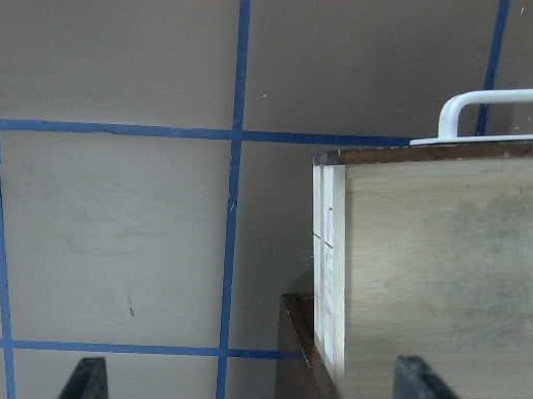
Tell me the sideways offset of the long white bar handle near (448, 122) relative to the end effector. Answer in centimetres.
14.1 to the right

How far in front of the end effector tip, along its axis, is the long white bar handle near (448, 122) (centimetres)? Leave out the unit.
18.8

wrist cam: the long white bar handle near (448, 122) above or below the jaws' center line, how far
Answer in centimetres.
8.5 up

